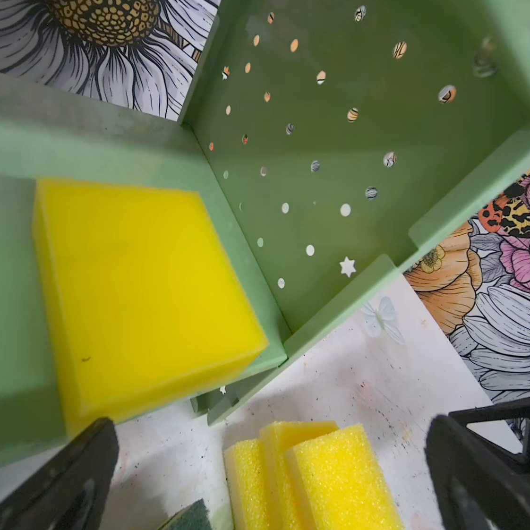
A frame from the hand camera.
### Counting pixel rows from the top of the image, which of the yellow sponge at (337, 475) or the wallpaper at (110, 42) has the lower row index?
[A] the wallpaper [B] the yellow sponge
[A] the wallpaper

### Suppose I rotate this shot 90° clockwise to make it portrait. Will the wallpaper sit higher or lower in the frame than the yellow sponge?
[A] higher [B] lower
[A] higher

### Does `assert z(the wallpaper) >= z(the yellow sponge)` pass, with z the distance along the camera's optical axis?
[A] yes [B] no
[A] yes

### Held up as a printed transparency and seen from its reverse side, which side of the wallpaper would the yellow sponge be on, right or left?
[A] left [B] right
[A] left

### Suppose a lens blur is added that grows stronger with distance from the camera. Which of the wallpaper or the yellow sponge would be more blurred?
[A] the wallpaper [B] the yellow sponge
[A] the wallpaper

